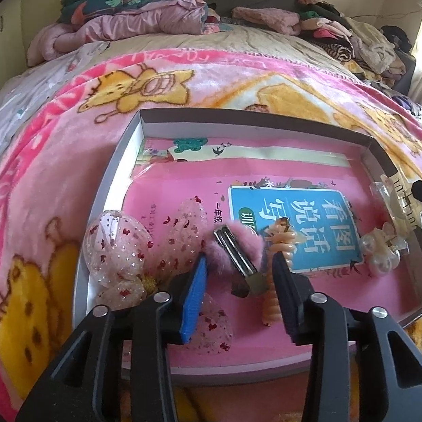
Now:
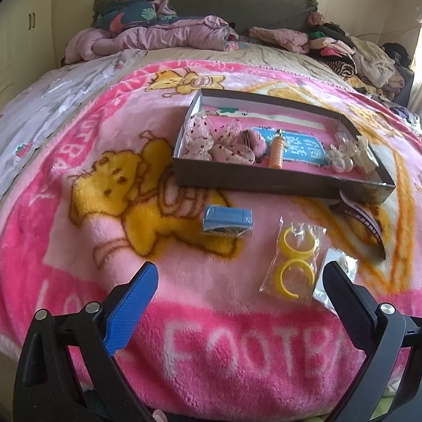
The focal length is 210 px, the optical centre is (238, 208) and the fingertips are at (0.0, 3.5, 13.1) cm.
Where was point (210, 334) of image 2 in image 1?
out of view
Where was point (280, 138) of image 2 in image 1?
[287, 223]
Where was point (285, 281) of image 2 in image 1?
out of view
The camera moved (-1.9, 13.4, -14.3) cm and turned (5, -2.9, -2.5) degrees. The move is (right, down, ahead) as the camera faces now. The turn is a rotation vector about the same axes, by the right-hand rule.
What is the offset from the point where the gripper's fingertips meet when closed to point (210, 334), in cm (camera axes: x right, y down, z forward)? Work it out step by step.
Same point in image 1: out of view, so can't triangulate
Depth by eye ≈ 14.3 cm
Right of the camera ≈ -2.2 cm
Down from the camera ≈ 9.9 cm
Offset = (right, down, depth) - fingertips = (-2.2, 9.9, 14.3) - (0.0, 3.5, 13.1) = (-2.2, 6.4, 1.2) cm
Would closing now pinch that exact spot? no
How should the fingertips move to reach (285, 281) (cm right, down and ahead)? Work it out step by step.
Same point in image 1: out of view, so can't triangulate
Depth by eye ≈ 17.5 cm
Right of the camera ≈ 4.2 cm
Down from the camera ≈ 6.5 cm
Offset = (right, down, depth) - fingertips = (4.2, 6.5, 17.5) - (0.0, 3.5, 13.1) = (4.2, 3.0, 4.4) cm
Would closing now pinch that exact spot? no
